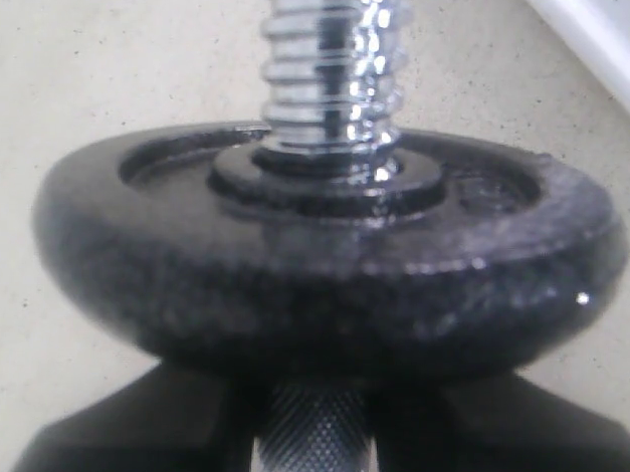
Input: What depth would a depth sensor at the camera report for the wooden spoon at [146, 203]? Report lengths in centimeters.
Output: I don't see a wooden spoon.
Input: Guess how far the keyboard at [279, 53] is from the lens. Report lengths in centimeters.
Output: No keyboard in view, so I can't say.
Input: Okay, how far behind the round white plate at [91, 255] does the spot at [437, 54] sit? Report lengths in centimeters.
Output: I don't see a round white plate.
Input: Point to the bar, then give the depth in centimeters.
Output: [331, 74], 8.7 centimeters
